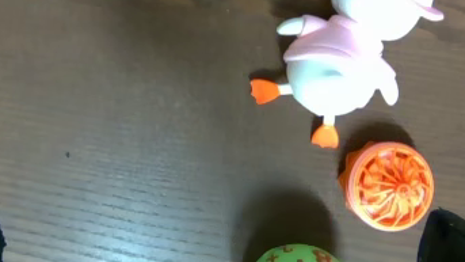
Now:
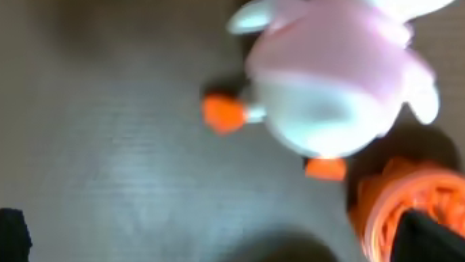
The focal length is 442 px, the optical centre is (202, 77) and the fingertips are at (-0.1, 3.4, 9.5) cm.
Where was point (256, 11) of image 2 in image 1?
[293, 22]
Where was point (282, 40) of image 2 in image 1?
[308, 38]
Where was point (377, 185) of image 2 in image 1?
[358, 153]
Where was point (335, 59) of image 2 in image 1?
[339, 48]
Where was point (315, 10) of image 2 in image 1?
[329, 25]
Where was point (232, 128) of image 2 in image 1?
[269, 99]
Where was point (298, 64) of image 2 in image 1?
[317, 49]
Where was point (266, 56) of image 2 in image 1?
[297, 48]
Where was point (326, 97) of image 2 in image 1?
[332, 67]
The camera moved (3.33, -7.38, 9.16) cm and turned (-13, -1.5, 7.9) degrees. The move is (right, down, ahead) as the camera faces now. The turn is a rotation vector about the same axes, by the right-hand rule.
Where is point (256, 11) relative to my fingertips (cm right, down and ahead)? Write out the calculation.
In image 1: (293, 22)
Lens distortion: small
With the camera's turn undone = (293, 22) rotated by (13, 1.5, -7.9) degrees = (295, -99)
Disparity in y = -99 − 11 = -110 px
Pixels from centre = -99 − 77 = -176 px
Depth = (focal length × move down − pixels from centre × move ahead) / disparity = (442 × (-7.38) − (-176) × 9.16) / (-110) = (-3261.96 − (-1612.16)) / (-110) = -1649.8 / (-110) = 15.0 cm
Right of the camera = (x − centre x) × depth / focal length = (256 − 202) × 15.0 / 442 = 1.8 cm
Down from the camera = (y − centre y) × depth / focal length = (11 − 77) × 15.0 / 442 = -2.2 cm
Offset = (right, down, depth) − fingertips = (1.8, -2.2, 15.0) − (-0.1, 3.4, 9.5) = (1.9, -5.6, 5.5) cm
Is that point where the fingertips would close? no
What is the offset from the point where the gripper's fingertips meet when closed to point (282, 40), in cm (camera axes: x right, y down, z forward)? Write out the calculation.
In image 1: (308, 38)
Lens distortion: small
With the camera's turn undone = (308, 38) rotated by (13, 1.5, -7.9) degrees = (312, -84)
Disparity in y = -84 − 40 = -124 px
Pixels from centre = -84 − 77 = -161 px
Depth = (focal length × move down − pixels from centre × move ahead) / disparity = (442 × (-7.38) − (-161) × 9.16) / (-124) = (-3261.96 − (-1474.76)) / (-124) = -1787.2 / (-124) = 14.4 cm
Right of the camera = (x − centre x) × depth / focal length = (282 − 202) × 14.4 / 442 = 2.6 cm
Down from the camera = (y − centre y) × depth / focal length = (40 − 77) × 14.4 / 442 = -1.2 cm
Offset = (right, down, depth) − fingertips = (2.6, -1.2, 14.4) − (-0.1, 3.4, 9.5) = (2.7, -4.6, 4.9) cm
Is that point where the fingertips would close? no
